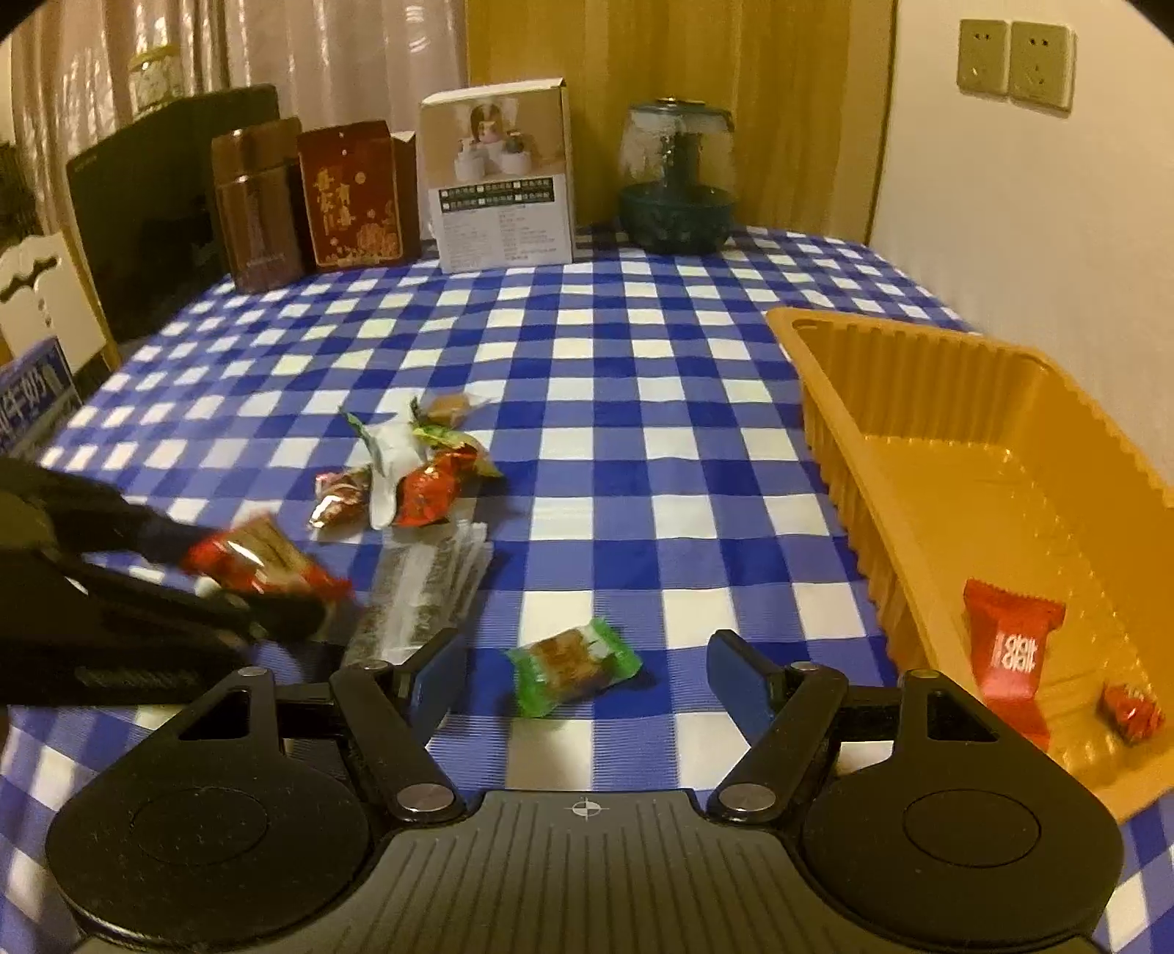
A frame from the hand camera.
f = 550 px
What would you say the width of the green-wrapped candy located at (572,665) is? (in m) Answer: 0.024 m
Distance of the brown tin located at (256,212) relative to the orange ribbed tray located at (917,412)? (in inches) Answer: 24.5 in
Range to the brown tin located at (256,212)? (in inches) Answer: 17.5 in
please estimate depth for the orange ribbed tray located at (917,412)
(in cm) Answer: 27.7 cm
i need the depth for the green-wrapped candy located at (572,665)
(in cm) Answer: 17.7 cm
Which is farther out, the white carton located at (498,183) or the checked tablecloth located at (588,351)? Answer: the white carton
